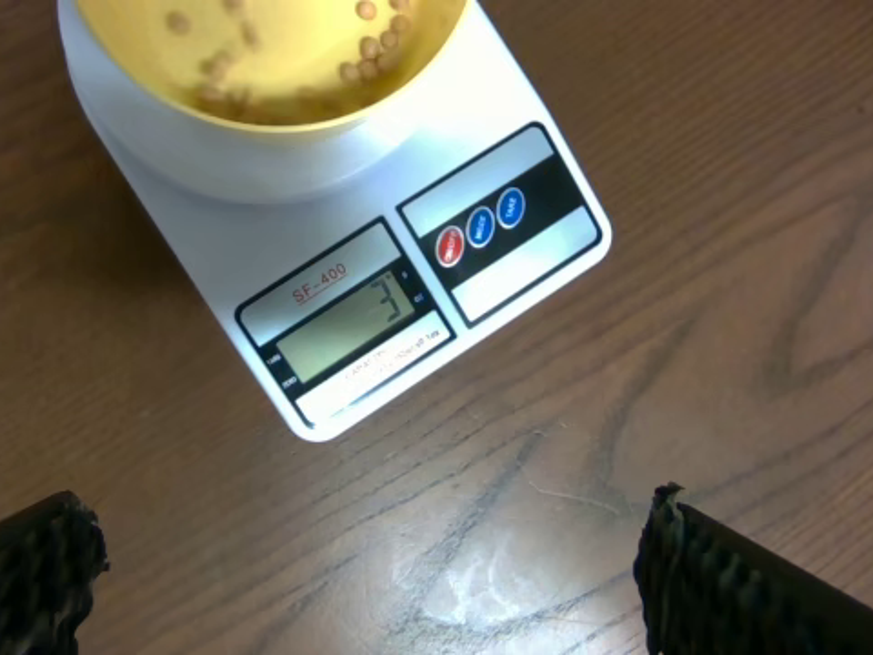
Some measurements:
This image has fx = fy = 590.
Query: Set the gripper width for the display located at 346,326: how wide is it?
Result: 18mm
